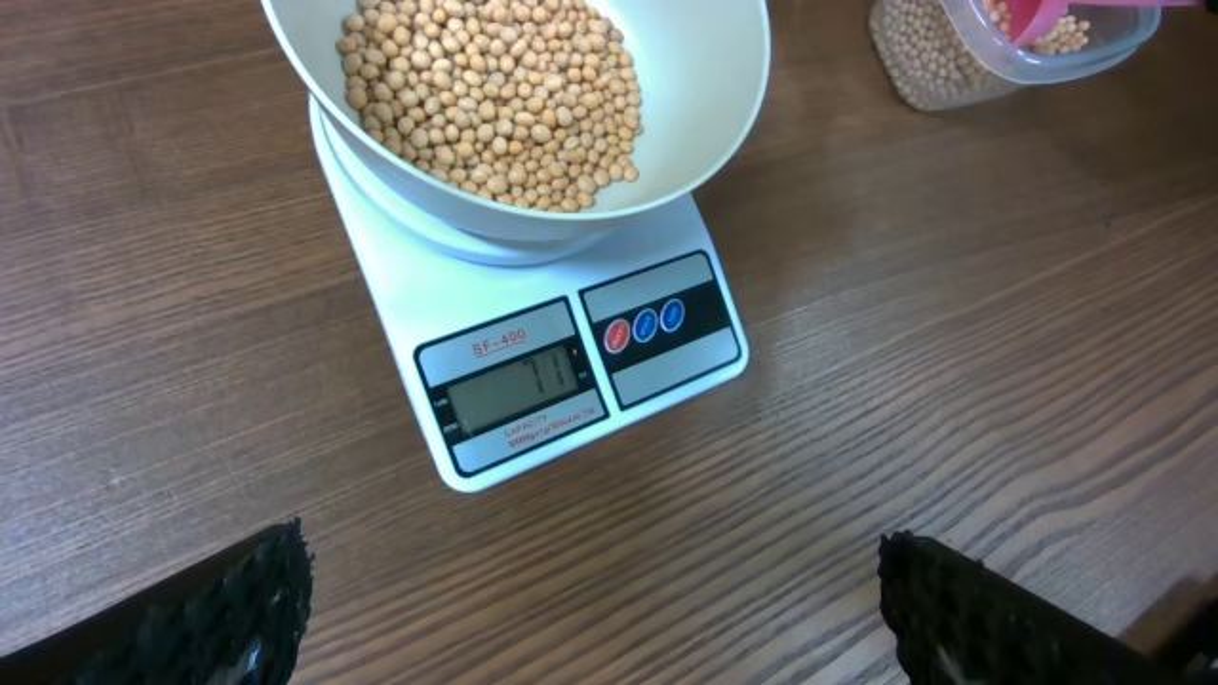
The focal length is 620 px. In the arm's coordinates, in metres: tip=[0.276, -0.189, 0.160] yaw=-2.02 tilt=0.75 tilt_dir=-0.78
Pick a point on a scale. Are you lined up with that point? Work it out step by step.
Scale: at (560, 335)
Going straight down, the gripper lands at: (486, 518)
Gap right in the image ≈ 0.023 m
Gap up in the image ≈ 0.076 m
Image right, in the arm's axes = (cos(yaw), sin(yaw)) = (cos(-2.02), sin(-2.02)) = (-0.434, -0.901)
Image up, in the arm's axes = (-sin(yaw), cos(yaw)) = (0.901, -0.434)
Move = gap right × image right + gap up × image up = 0.023 × (-0.434, -0.901) + 0.076 × (0.901, -0.434) = (0.058, -0.054) m
New position = tip + move = (0.276, -0.189) + (0.058, -0.054) = (0.334, -0.243) m
Length of the move = √(0.058² + (-0.054)²) = 0.079 m
Lined up (within 0.02 m)? 0.079 ≥ 0.02, so no
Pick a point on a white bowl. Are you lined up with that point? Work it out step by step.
White bowl: at (695, 39)
Going straight down, the gripper lands at: (486, 518)
Gap right in the image ≈ 0.064 m
Gap up in the image ≈ 0.192 m
Image right, in the arm's axes = (cos(yaw), sin(yaw)) = (cos(-2.02), sin(-2.02)) = (-0.434, -0.901)
Image up, in the arm's axes = (-sin(yaw), cos(yaw)) = (0.901, -0.434)
Move = gap right × image right + gap up × image up = 0.064 × (-0.434, -0.901) + 0.192 × (0.901, -0.434) = (0.145, -0.141) m
New position = tip + move = (0.276, -0.189) + (0.145, -0.141) = (0.421, -0.330) m
Length of the move = √(0.145² + (-0.141)²) = 0.202 m
Lined up (within 0.02 m)? 0.202 ≥ 0.02, so no
